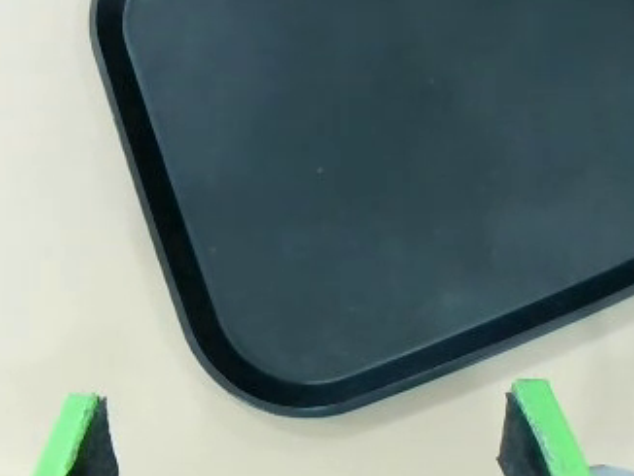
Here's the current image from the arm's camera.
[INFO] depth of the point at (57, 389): 33.3 cm
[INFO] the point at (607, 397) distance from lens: 29.2 cm
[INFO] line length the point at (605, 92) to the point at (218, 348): 21.3 cm
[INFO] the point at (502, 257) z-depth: 30.3 cm
